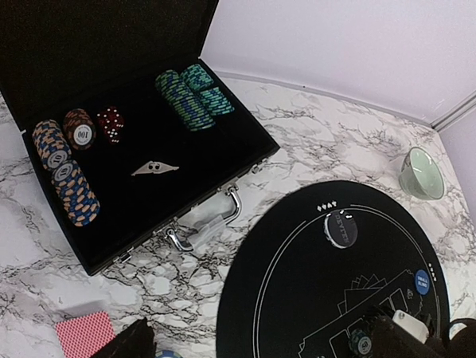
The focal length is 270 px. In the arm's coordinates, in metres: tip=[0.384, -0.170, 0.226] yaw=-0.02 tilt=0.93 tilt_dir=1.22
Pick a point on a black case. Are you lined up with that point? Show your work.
Black case: at (91, 56)
Spot straight below the gripper: (187, 319)
Offset right in the picture ~ -0.168 m
Offset up in the picture ~ 0.273 m
Picture right, in the arm's axes = (cos(yaw), sin(yaw)) = (cos(-0.02), sin(-0.02)) = (1.000, -0.020)
Picture up, in the arm's axes = (-sin(yaw), cos(yaw)) = (0.020, 1.000)
Move = offset right * picture right + offset up * picture up = -0.168 * (1.000, -0.020) + 0.273 * (0.020, 1.000) = (-0.163, 0.276) m
New position = tip + move = (0.384, -0.170) + (-0.163, 0.276) = (0.221, 0.106) m
Distance to move = sqrt((-0.163)**2 + 0.276**2) = 0.321 m
Lined up (within 0.02 m)? 0.321 >= 0.02, so no
